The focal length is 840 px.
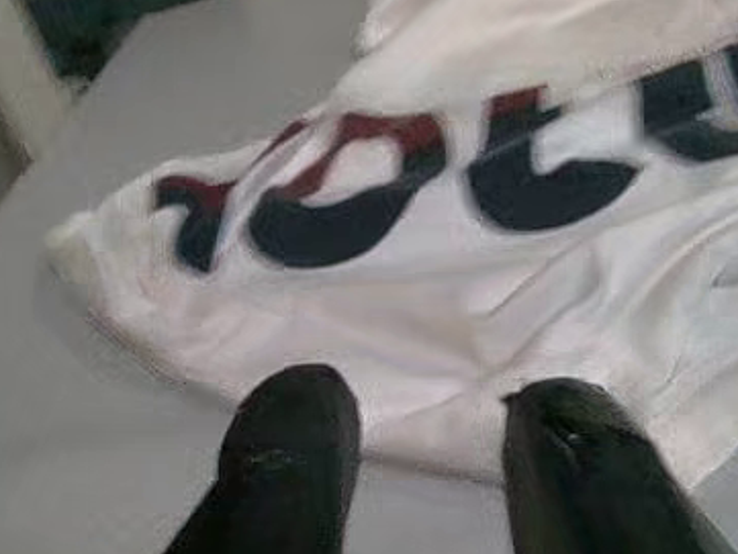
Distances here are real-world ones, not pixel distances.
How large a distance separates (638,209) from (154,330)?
0.163 meters

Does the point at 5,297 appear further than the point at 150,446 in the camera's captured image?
Yes

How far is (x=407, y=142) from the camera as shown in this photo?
1.124ft

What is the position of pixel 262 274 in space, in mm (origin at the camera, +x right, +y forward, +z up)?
(-38, 297, 0)

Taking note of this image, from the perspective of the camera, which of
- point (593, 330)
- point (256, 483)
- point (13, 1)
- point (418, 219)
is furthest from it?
point (13, 1)

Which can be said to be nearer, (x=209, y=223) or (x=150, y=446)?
(x=150, y=446)

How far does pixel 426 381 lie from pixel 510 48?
9.45 inches

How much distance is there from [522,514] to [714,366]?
13.3 centimetres

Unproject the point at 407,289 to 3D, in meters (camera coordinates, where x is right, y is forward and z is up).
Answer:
(0.012, 0.260, -0.004)

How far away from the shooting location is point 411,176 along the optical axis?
1.056 ft

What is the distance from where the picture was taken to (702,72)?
33.2 centimetres

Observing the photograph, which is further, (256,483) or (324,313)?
(324,313)

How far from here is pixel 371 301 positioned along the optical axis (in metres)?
0.262

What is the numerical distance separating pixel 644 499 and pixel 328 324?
19.4 centimetres

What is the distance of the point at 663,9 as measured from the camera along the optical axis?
0.437 metres

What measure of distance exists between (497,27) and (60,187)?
0.250 m

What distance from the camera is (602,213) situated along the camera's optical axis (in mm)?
273

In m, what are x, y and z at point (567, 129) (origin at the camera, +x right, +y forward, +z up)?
(0.073, 0.314, 0.054)

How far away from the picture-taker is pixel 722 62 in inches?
13.18

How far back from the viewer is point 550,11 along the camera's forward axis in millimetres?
456

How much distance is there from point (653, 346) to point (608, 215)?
2.77 inches

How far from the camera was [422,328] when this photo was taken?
0.246 meters

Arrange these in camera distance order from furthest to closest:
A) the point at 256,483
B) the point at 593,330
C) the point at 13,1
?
the point at 13,1 → the point at 593,330 → the point at 256,483
